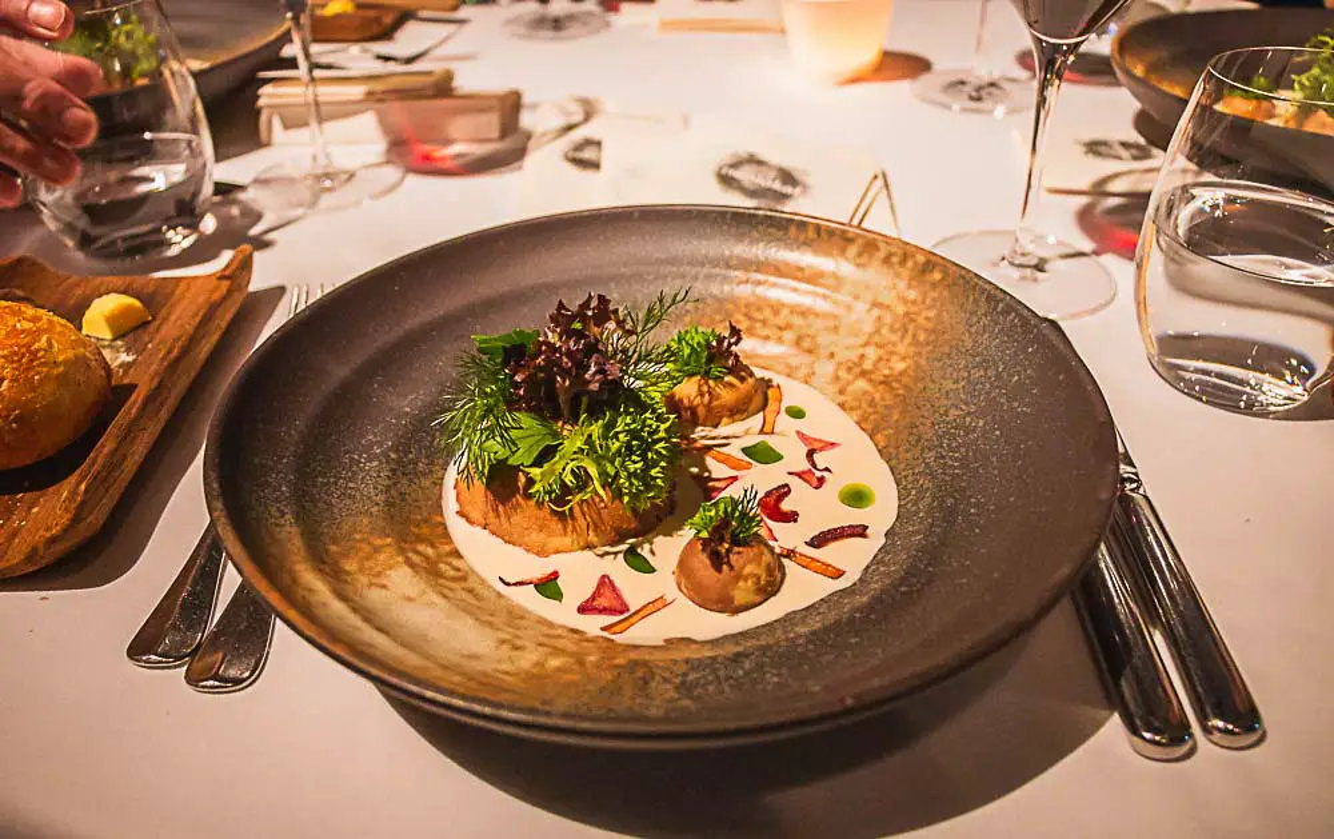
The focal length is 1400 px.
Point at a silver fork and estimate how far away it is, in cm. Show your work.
Position in the image: (242, 611)
Edge pixels: (222, 691), (322, 283)
Size in the image = sqrt((322 - 222)^2 + (691 - 283)^2) = 420 px
Actual size ≈ 12.4 cm
Distance = focal length * actual size / size in the image = 1400 * 12.4 / 420 = 41.3 cm
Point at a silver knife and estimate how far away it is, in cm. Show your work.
Position in the image: (1183, 618)
Edge pixels: (1117, 434), (1242, 746)
Size in the image = sqrt((1242 - 1117)^2 + (746 - 434)^2) = 336 px
Actual size ≈ 9.7 cm
Distance = focal length * actual size / size in the image = 1400 * 9.7 / 336 = 40.4 cm
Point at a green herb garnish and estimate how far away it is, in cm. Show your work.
Position in the image: (570, 407)
Edge pixels: (436, 423), (674, 383)
Size in the image = sqrt((674 - 436)^2 + (423 - 383)^2) = 241 px
Actual size ≈ 7.7 cm
Distance = focal length * actual size / size in the image = 1400 * 7.7 / 241 = 44.7 cm
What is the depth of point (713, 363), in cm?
49.2
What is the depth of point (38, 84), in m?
0.545
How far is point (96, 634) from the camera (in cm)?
42.5
